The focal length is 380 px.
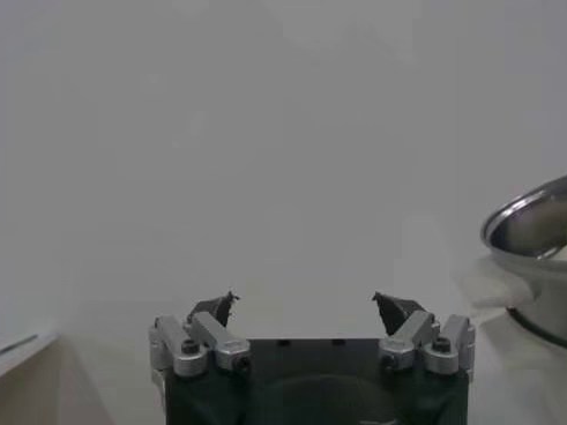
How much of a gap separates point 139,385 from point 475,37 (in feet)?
2.708

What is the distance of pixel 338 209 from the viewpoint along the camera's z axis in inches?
25.16

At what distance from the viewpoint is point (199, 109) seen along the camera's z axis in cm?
62.1

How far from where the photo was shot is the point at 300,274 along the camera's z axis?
2.155 ft

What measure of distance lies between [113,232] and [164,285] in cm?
12.6

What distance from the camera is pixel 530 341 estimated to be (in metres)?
0.320

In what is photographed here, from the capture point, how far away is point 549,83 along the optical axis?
0.604 meters

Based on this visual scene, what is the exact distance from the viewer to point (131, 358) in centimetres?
68.5

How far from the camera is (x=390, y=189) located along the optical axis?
633 millimetres

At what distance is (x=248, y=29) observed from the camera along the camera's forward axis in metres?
0.604

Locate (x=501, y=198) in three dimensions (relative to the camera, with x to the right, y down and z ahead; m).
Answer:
(0.363, -0.024, 0.632)

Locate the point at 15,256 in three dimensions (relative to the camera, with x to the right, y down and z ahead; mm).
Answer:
(-470, 78, 660)

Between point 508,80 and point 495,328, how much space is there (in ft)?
1.414

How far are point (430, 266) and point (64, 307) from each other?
648mm

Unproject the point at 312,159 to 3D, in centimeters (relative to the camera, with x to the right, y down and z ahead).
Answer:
(4.7, -8.6, 62.8)

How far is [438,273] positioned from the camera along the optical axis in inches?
25.71

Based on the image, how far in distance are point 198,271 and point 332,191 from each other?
268mm

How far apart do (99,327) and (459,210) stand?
2.162ft
